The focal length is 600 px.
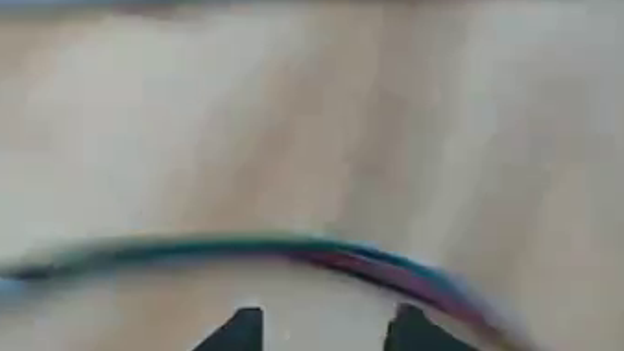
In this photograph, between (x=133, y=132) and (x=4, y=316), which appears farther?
(x=133, y=132)

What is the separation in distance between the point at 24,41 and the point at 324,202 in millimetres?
167

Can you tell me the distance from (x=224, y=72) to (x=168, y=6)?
5.5cm

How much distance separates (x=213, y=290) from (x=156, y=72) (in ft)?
0.385

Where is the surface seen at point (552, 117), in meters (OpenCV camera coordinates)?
(0.114, -0.027, 0.299)

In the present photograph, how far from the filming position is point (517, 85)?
0.309 m

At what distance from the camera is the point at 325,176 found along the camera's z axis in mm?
261

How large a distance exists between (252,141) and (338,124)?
41mm

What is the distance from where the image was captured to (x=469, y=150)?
0.279 m

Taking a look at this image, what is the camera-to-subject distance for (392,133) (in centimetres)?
28.0

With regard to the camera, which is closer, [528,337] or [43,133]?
[528,337]

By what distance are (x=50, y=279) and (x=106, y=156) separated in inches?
2.41

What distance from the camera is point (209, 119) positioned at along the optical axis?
0.272m

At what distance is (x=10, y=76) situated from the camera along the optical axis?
0.894 ft

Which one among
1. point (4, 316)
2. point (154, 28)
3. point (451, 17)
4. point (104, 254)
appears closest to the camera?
point (4, 316)

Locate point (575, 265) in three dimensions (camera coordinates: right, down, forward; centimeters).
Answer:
(10.7, 3.7, 25.0)

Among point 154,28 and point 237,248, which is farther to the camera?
point 154,28

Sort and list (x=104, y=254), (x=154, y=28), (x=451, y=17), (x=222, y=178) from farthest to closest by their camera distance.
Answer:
(x=451, y=17) > (x=154, y=28) > (x=222, y=178) > (x=104, y=254)

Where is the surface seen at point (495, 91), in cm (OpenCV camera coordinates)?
(8.9, -4.0, 30.5)

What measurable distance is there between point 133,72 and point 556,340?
216 millimetres

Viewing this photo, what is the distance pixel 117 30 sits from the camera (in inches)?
11.74

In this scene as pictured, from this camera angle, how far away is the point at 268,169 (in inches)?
10.21

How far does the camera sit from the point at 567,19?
0.345 m
